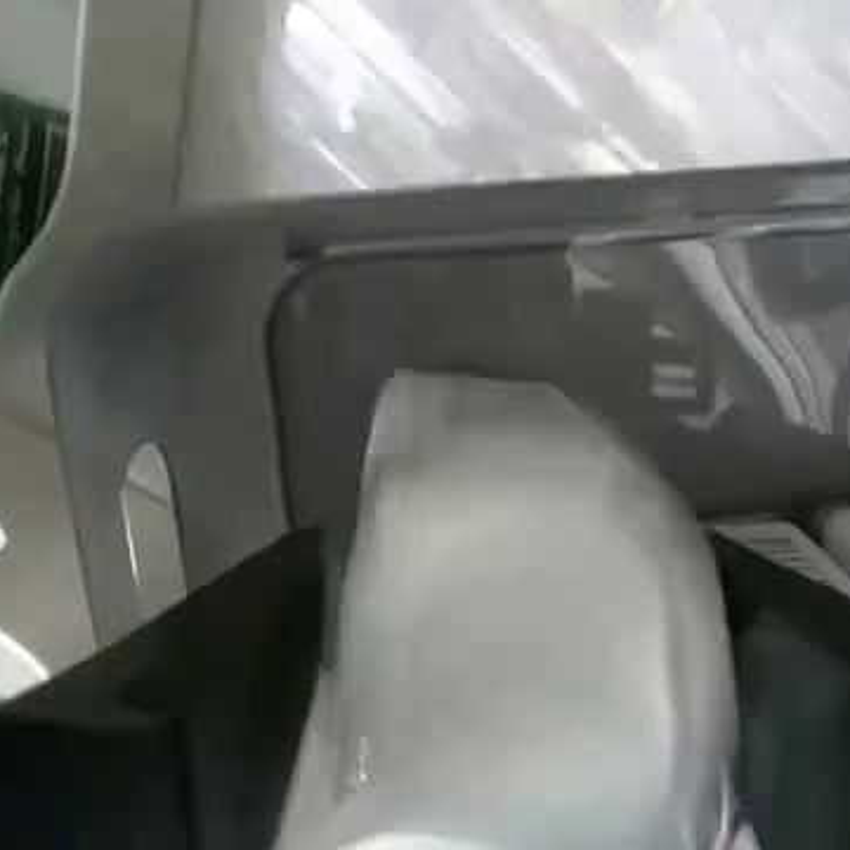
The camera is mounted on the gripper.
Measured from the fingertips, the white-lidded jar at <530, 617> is 3 cm away.
